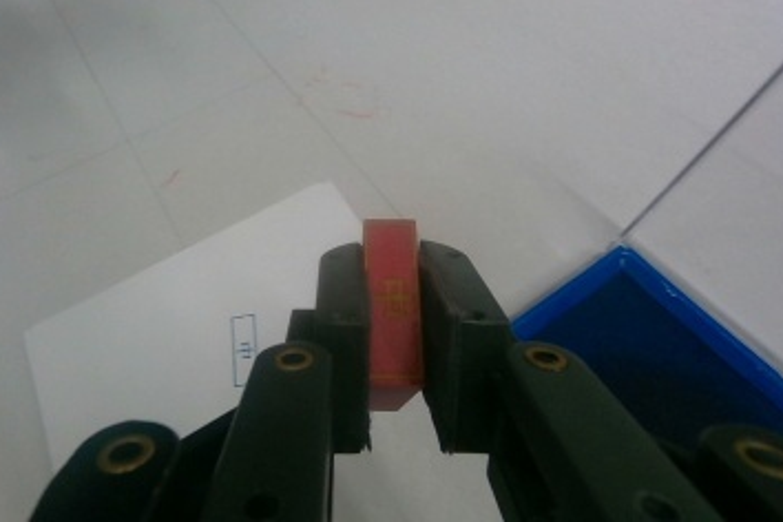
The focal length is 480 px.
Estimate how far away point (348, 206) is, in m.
0.228
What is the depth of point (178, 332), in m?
0.201
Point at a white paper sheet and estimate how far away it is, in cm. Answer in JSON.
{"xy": [178, 346], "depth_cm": 19.7}
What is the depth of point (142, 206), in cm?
23.8
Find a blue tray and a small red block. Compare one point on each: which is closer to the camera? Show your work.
Blue tray: pixel (675, 346), depth ≈ 16.7 cm
Small red block: pixel (392, 312), depth ≈ 9.3 cm
Compare the depths: 9.3 < 16.7
Answer: small red block
